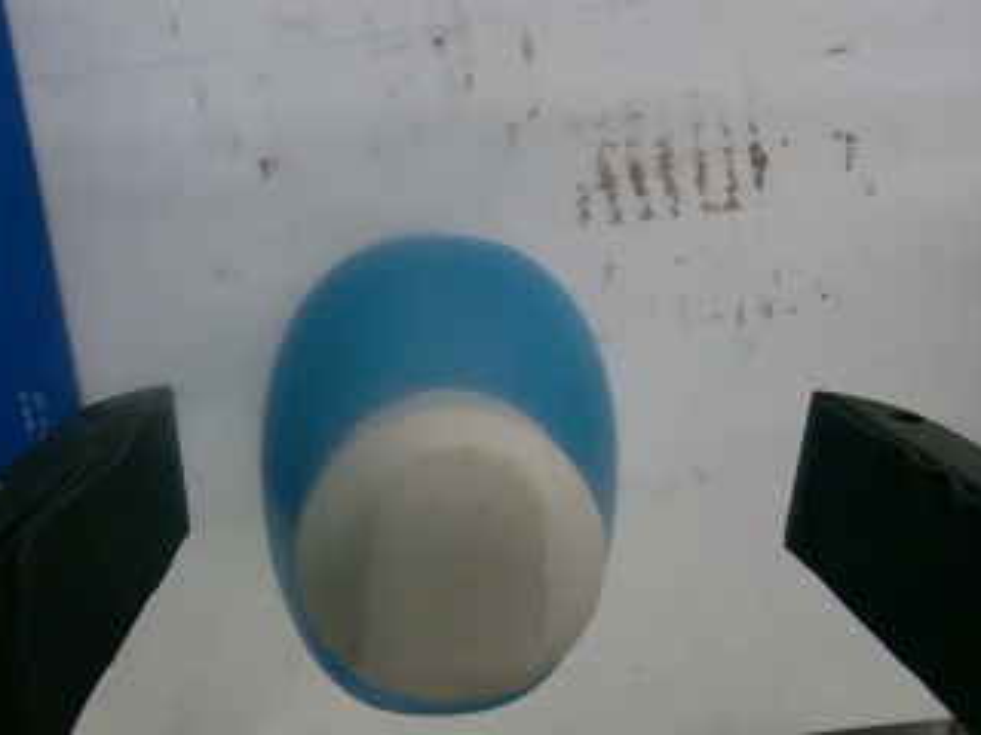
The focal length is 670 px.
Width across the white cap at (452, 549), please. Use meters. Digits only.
0.030
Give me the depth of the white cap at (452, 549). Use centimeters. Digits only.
6.0
